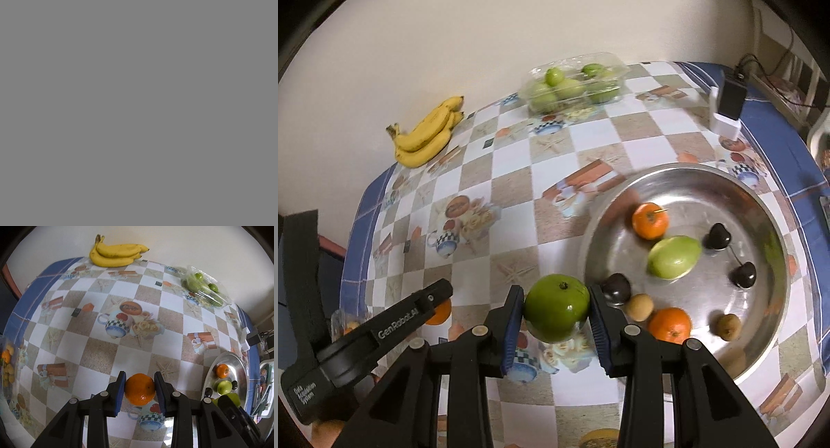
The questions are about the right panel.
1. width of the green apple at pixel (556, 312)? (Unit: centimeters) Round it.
3 centimeters
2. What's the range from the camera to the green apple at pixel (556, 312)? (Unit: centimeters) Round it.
9 centimeters
